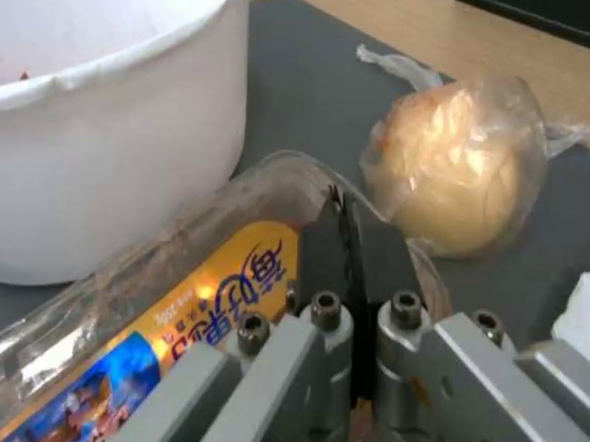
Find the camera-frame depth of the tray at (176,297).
Approximately 151 mm.

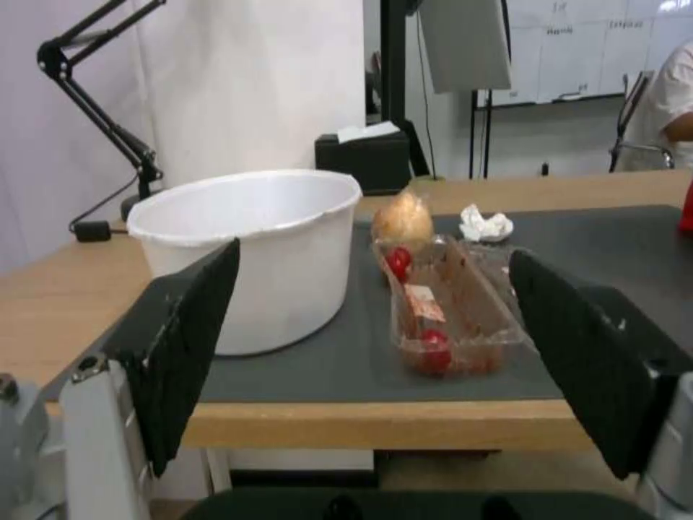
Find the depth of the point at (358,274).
Approximately 449 mm.

